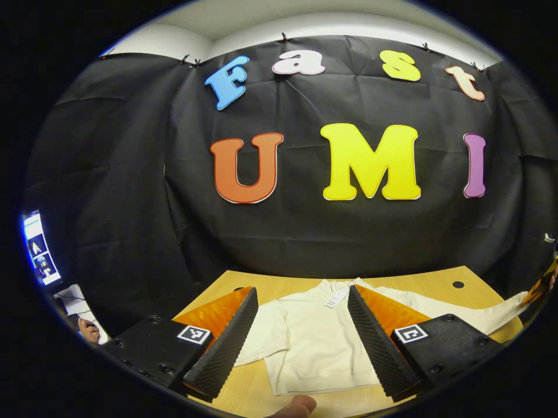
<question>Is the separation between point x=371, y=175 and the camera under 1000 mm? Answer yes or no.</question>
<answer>Yes.</answer>
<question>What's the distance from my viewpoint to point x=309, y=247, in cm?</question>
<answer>~65.2 cm.</answer>
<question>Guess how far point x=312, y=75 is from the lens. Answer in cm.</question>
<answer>~54.2 cm.</answer>
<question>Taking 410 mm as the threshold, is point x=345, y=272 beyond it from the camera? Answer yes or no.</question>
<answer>Yes.</answer>
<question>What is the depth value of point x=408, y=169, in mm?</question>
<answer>~482 mm.</answer>
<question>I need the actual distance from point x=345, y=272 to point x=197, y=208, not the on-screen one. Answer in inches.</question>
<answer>~26.8 in.</answer>
